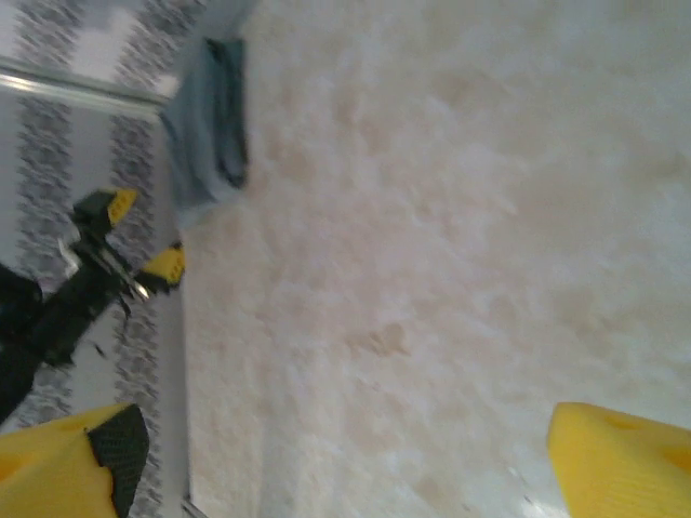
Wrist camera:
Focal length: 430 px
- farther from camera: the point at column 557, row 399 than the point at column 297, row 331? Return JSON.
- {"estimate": false}
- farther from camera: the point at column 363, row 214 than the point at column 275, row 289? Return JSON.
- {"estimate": false}
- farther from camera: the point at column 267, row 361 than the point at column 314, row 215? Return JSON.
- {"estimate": true}
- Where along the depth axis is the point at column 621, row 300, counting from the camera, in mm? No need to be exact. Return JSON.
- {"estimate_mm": 215}
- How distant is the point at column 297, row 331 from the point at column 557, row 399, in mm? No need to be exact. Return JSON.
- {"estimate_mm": 274}
